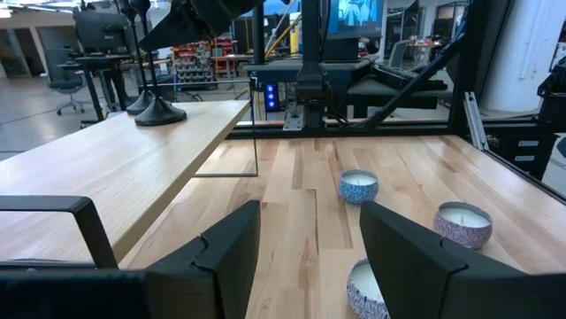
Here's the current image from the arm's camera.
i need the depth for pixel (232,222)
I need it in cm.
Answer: 8.3 cm.
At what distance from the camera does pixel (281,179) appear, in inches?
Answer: 22.7 in.
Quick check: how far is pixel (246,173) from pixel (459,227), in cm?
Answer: 39.8 cm.
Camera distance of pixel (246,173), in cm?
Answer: 61.0 cm.
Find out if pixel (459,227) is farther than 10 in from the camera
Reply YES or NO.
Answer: YES.
